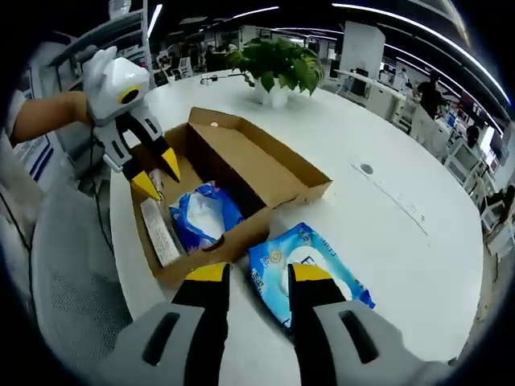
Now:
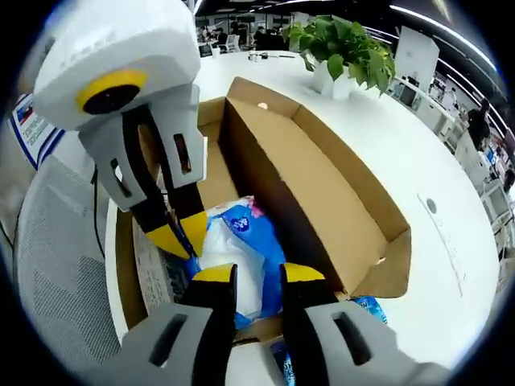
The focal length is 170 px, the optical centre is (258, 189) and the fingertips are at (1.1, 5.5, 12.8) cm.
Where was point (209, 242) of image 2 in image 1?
[191, 207]
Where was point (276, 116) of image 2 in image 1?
[225, 130]
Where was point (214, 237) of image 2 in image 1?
[193, 203]
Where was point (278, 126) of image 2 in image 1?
[227, 137]
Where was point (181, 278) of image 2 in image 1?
[177, 237]
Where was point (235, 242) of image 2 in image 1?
[206, 205]
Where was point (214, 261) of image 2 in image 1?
[195, 221]
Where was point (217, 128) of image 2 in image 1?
[183, 146]
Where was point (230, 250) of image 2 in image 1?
[204, 211]
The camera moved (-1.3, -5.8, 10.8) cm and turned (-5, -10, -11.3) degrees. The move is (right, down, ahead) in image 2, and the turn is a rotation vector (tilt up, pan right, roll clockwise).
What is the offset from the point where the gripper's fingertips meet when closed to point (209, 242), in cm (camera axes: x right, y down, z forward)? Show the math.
Match in image 1: (191, 207)
Lens distortion: small
Corrected for the turn = (191, 207) rotated by (5, 10, 11.3) degrees = (223, 182)
Shift in y = 182 - 242 = -60 px
Pixels from centre = 182 - 189 = -7 px
Depth = (focal length * move down - pixels from centre * move ahead) / shift = (170 * (-5.8) - (-7) * 10.8) / (-60) = (-986 - (-75.6)) / (-60) = -910.4 / (-60) = 15.2 cm
Right of the camera: about -4.7 cm
Down from the camera: about 5.0 cm
From the fingertips = (right, down, depth) - fingertips = (-4.7, 5.0, 15.2) - (1.1, 5.5, 12.8) = (-5.8, -0.5, 2.4) cm
Is that point where the fingertips would close? no
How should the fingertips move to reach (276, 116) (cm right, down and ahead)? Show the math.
Match in image 1: (225, 130)
Lens distortion: small
Corrected for the turn = (225, 130) rotated by (5, 10, 11.3) degrees = (268, 111)
Shift in x = 268 - 276 = -8 px, too small to triangulate
Estimated depth: about 28.2 cm
Right of the camera: about 3.2 cm
Down from the camera: about -13.1 cm
From the fingertips = (right, down, depth) - fingertips = (3.2, -13.1, 28.2) - (1.1, 5.5, 12.8) = (2.1, -18.6, 15.4) cm
Is that point where the fingertips would close? no
